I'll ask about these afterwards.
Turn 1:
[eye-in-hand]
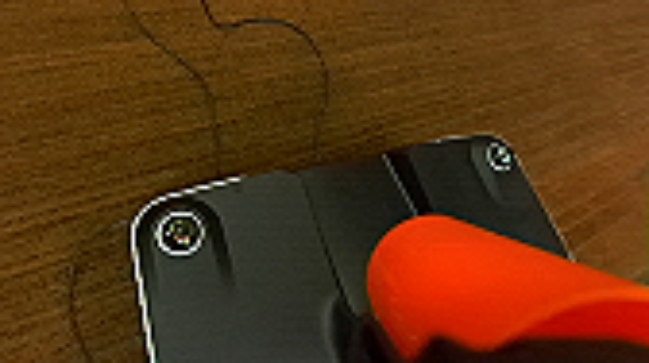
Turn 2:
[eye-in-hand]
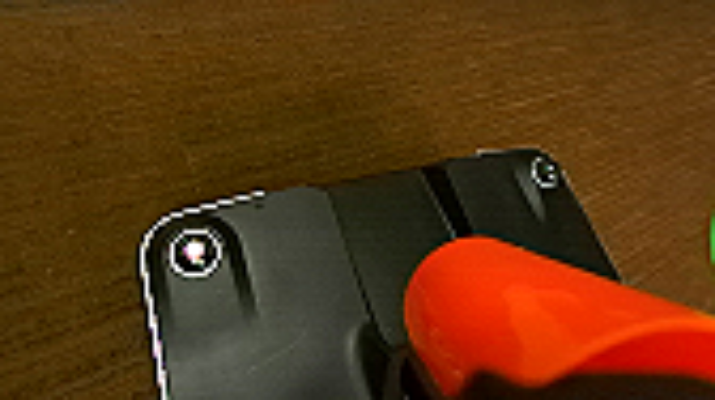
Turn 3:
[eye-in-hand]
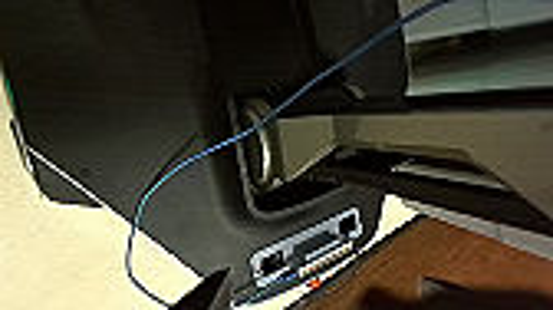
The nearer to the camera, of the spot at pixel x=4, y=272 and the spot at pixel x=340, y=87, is the spot at pixel x=340, y=87.
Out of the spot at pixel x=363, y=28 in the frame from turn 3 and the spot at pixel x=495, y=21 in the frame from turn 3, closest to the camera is the spot at pixel x=363, y=28 in the frame from turn 3.
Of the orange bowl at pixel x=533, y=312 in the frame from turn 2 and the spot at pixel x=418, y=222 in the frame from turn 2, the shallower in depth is the orange bowl at pixel x=533, y=312 in the frame from turn 2.
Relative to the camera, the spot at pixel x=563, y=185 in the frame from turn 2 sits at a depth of 65.5 centimeters.
